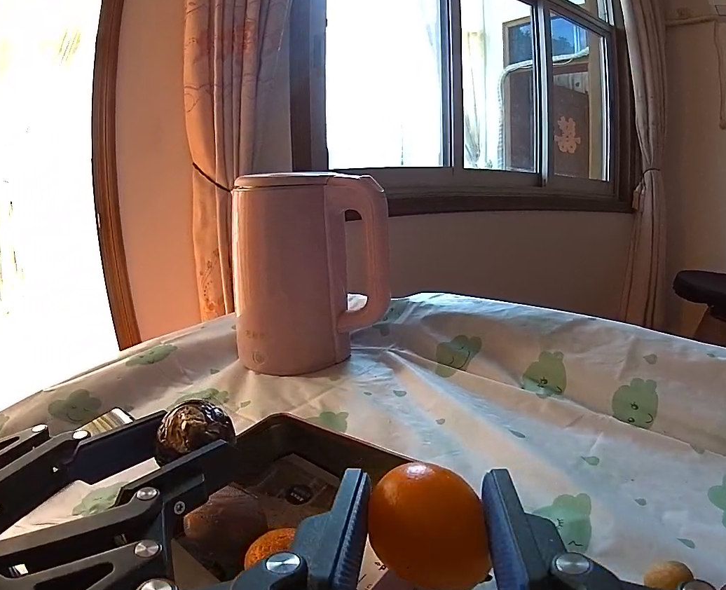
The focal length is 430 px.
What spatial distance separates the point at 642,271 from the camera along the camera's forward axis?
191.5 centimetres

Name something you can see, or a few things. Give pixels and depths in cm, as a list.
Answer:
- large orange (429,535): 9.2 cm
- small tan fruit (667,574): 14.1 cm

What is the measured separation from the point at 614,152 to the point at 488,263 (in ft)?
3.626

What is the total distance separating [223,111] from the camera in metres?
0.932

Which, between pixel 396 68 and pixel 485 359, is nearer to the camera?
pixel 485 359

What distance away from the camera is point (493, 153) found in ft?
5.338

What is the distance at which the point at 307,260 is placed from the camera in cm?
44.3

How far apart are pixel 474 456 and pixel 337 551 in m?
0.244

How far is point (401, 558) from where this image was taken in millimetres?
94

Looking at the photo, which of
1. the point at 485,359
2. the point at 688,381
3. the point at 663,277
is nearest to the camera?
the point at 688,381

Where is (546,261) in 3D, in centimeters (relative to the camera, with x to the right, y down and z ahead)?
(76.4, -15.9, 170.1)

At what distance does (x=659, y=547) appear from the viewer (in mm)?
176

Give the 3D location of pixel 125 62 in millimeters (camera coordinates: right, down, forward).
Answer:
(-622, -621, 867)

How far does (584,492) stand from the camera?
234 mm

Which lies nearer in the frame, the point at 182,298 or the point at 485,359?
the point at 485,359

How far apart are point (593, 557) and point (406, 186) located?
132.5cm

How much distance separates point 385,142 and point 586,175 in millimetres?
1203

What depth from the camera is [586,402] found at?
1.117 ft
